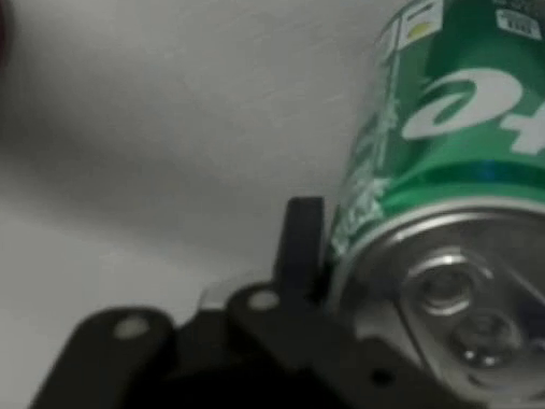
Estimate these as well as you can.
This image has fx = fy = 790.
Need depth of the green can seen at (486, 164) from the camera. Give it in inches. Around 5.0 in.
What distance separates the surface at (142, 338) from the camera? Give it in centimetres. Approximately 11.3 cm.
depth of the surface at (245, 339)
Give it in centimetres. The surface at (245, 339) sits about 11.5 cm away.
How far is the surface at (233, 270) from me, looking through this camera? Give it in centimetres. Around 25.8 cm.
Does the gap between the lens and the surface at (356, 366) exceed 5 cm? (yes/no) Yes.
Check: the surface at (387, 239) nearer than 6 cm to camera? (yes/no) No.
